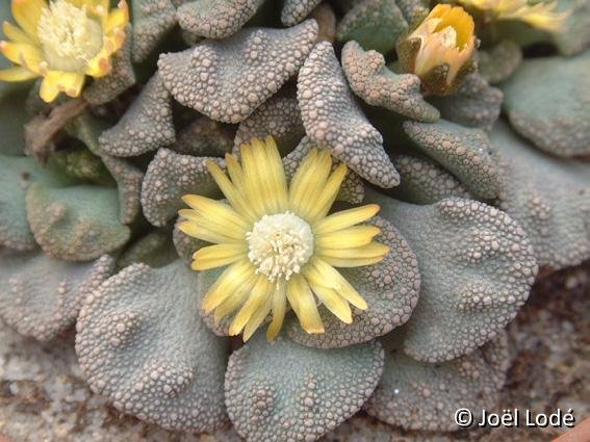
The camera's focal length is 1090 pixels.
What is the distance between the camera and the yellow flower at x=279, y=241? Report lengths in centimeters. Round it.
It's about 10 cm away.
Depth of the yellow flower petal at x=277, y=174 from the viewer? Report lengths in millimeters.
Somewhere near 105 mm.
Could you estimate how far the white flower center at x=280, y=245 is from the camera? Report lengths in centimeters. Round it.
Close to 10 cm.
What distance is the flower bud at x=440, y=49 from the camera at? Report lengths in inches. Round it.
It's roughly 4 in from the lens.
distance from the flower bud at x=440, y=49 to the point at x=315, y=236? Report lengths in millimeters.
Just about 22 mm.
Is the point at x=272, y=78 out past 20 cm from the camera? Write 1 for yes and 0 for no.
0
